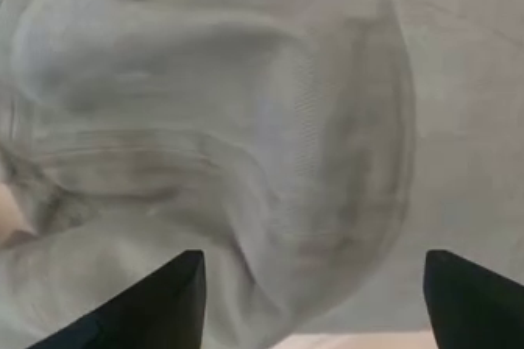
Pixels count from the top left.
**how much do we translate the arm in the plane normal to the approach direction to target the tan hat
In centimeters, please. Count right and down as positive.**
-0.2, -3.9

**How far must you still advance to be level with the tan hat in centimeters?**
0.7

